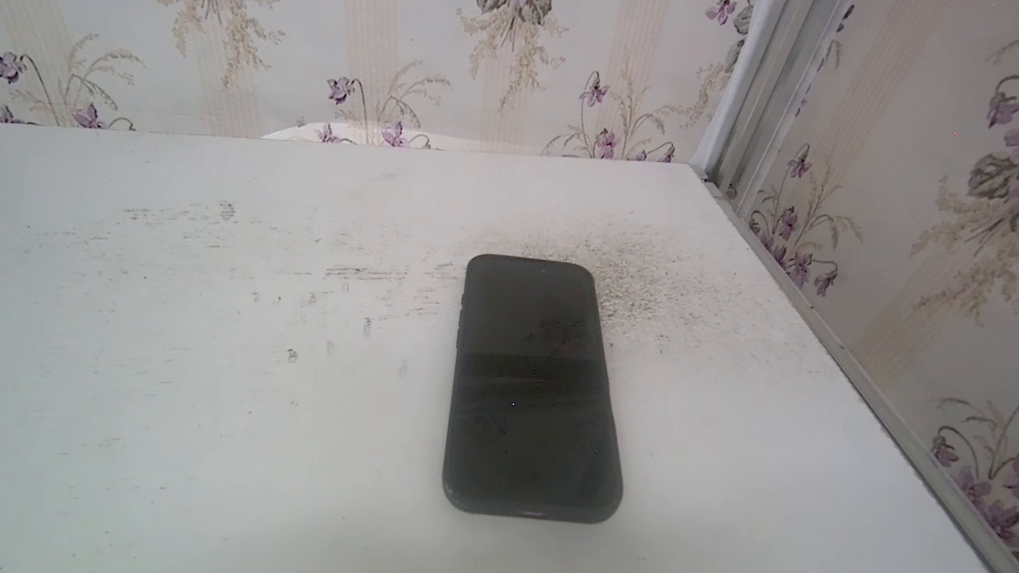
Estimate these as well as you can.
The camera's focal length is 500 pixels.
Q1. Looking at the phone, how wide is it?
a: 121mm
b: 45mm
c: 199mm
d: 73mm
A1. d

